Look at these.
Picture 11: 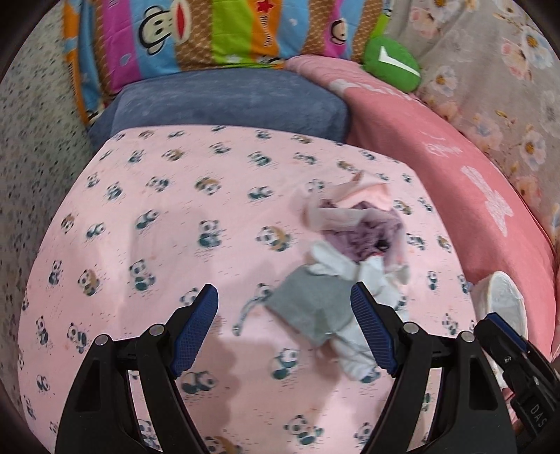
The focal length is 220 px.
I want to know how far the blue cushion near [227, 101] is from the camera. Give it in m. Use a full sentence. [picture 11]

Relative to the camera, the blue cushion near [227, 101] sits at a depth of 0.45 metres.

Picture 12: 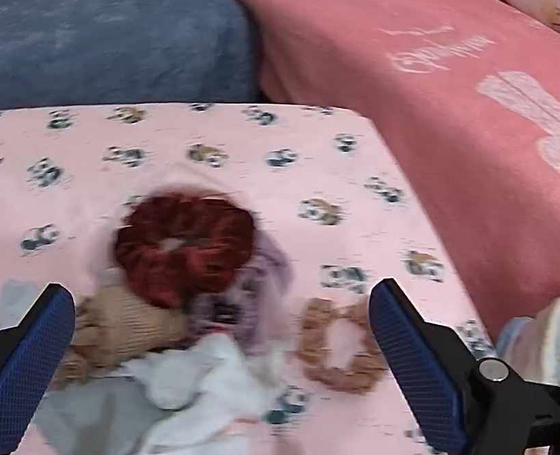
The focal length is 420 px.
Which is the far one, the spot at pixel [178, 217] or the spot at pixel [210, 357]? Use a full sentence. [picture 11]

Ranking the spot at pixel [178, 217] and the spot at pixel [210, 357] by depth, the farther comes out as the spot at pixel [178, 217].

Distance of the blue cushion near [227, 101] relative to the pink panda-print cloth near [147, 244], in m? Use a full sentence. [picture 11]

The blue cushion near [227, 101] lies at a distance from the pink panda-print cloth near [147, 244] of about 0.41 metres.

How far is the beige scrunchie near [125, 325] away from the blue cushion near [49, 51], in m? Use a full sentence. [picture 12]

The vector from the beige scrunchie near [125, 325] to the blue cushion near [49, 51] has a length of 0.46 metres.

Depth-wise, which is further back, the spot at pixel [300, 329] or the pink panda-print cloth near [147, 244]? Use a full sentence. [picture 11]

In terms of distance to the camera, between the spot at pixel [300, 329] and the pink panda-print cloth near [147, 244] the larger belongs to the pink panda-print cloth near [147, 244].

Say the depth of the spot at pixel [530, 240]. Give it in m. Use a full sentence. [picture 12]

The distance from the camera to the spot at pixel [530, 240] is 0.42 metres.

